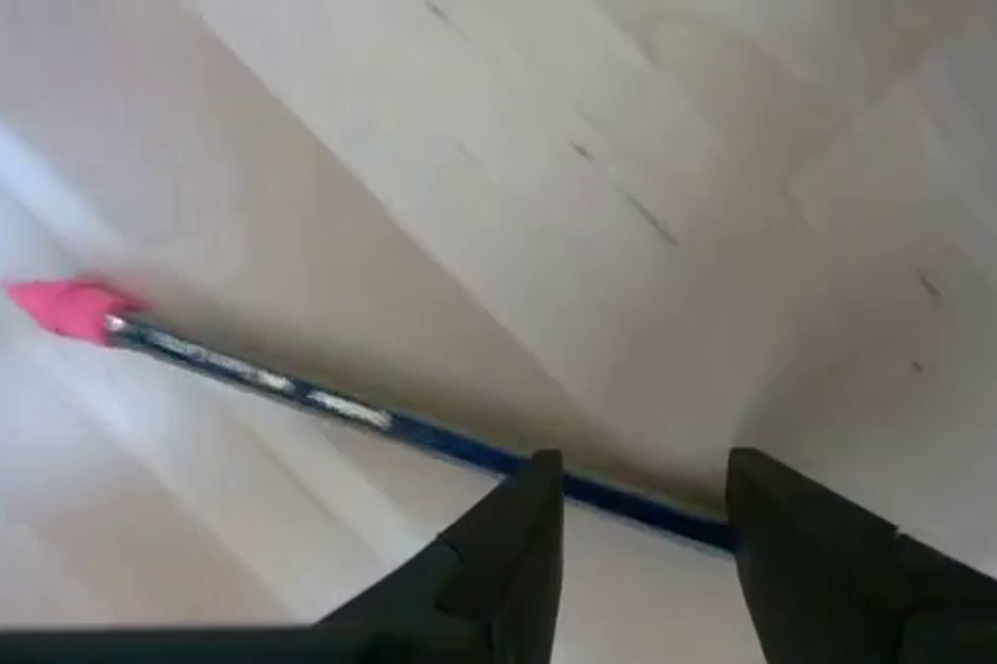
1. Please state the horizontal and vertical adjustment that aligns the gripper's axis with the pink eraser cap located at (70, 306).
0.116m to the left, 0.021m up
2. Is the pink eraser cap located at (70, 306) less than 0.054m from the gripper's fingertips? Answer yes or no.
no
